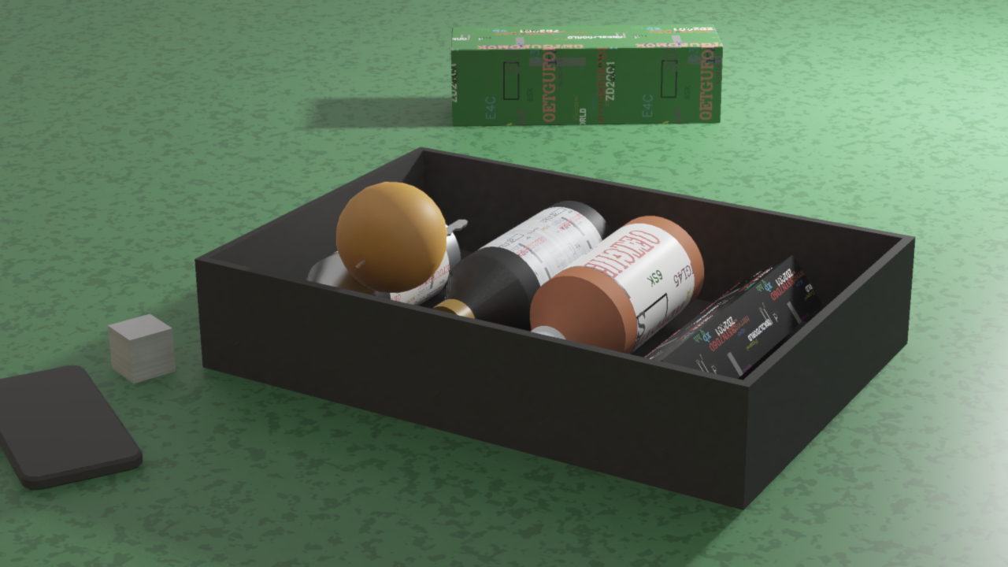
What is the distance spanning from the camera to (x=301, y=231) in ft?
4.258

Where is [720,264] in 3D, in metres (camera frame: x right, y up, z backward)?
(0.147, 0.013, -1.313)

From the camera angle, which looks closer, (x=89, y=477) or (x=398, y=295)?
(x=89, y=477)

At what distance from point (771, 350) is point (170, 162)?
0.608m

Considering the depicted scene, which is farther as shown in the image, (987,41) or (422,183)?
(987,41)

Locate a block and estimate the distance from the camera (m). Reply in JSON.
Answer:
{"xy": [142, 348], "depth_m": 1.216}

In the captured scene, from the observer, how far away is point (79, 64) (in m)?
1.912

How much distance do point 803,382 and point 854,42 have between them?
0.928 metres

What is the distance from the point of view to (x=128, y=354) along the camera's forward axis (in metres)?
1.215

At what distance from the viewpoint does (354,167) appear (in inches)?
63.42

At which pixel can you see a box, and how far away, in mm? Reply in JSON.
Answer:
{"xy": [586, 75], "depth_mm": 1696}

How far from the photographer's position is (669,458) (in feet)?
3.526

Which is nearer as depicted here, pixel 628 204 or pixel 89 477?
pixel 89 477

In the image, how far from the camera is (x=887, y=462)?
3.645ft

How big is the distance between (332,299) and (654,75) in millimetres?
613

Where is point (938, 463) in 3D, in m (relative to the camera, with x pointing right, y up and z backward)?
(0.250, -0.104, -1.110)

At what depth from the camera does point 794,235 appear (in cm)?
127.6

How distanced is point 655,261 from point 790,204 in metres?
0.330

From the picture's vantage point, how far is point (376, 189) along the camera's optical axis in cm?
120.7
